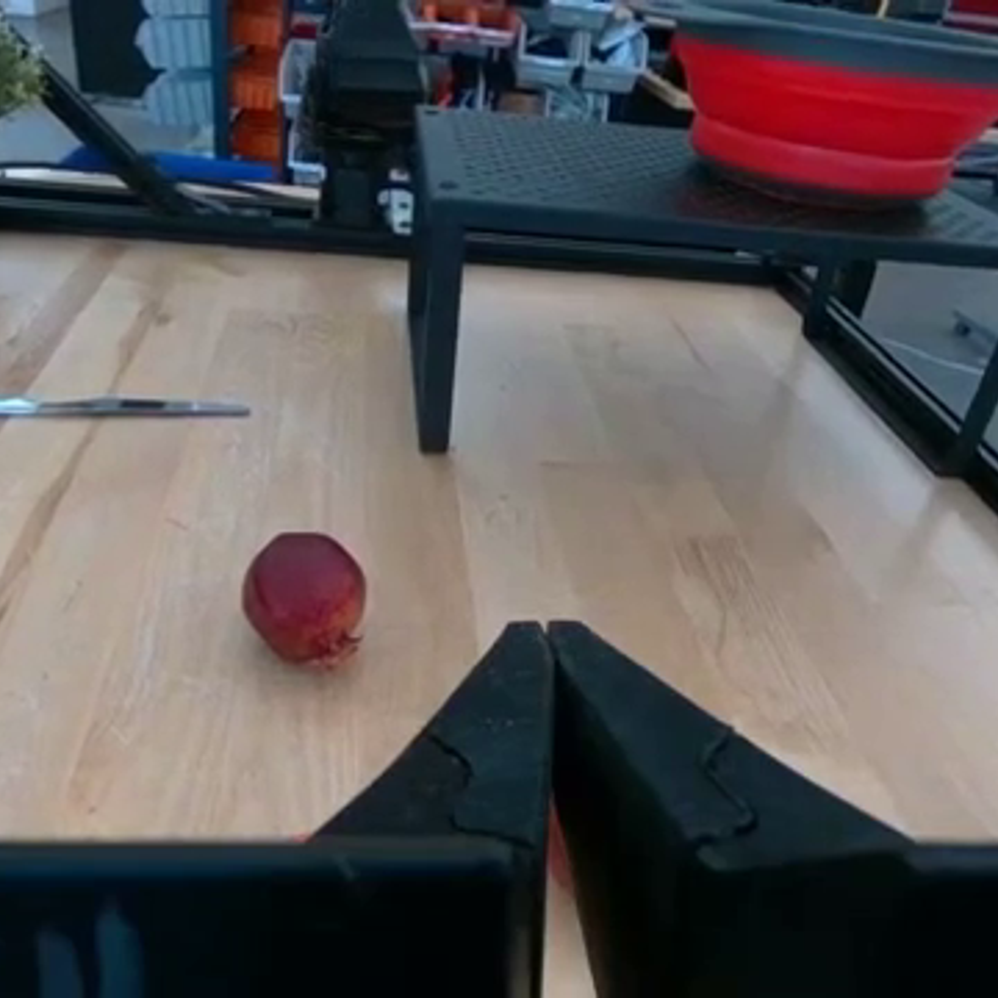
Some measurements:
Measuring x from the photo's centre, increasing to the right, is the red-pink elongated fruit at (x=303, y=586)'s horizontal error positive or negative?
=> Negative.
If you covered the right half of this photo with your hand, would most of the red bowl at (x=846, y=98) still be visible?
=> No.
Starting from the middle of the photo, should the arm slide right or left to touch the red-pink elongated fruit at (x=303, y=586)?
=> Left.
